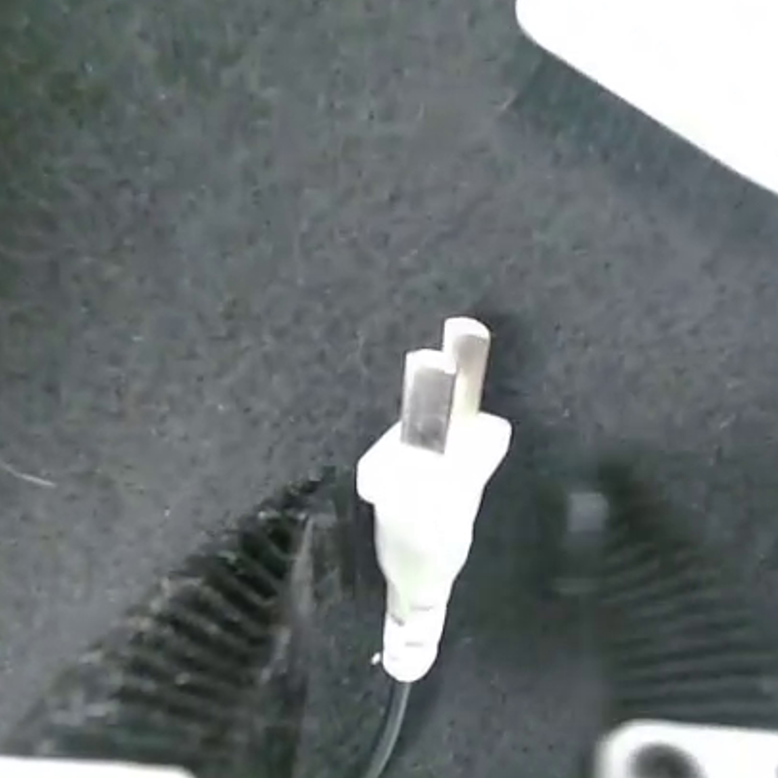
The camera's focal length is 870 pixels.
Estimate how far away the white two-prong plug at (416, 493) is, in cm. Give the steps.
Physical size ≈ 1.6 cm
Edge pixels: (357, 473), (477, 515)
Apparent size = sqrt((477 - 357)^2 + (515 - 473)^2) = 127 px
Depth = focal length * physical size / apparent size = 870 * 1.6 / 127 = 11.0 cm
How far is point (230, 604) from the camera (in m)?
0.098
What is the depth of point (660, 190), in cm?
11.0
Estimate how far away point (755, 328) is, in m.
0.117
